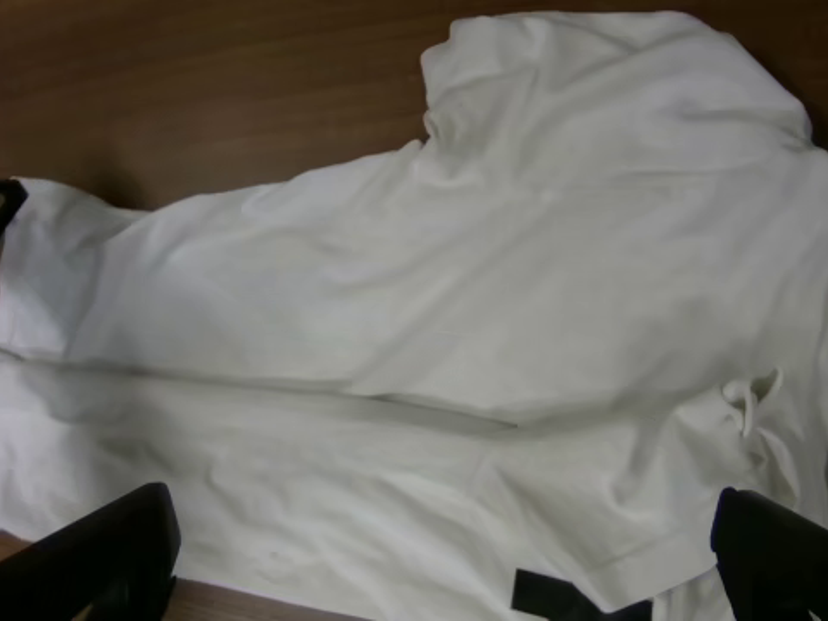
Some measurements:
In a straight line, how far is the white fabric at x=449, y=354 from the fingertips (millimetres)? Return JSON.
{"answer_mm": 246}
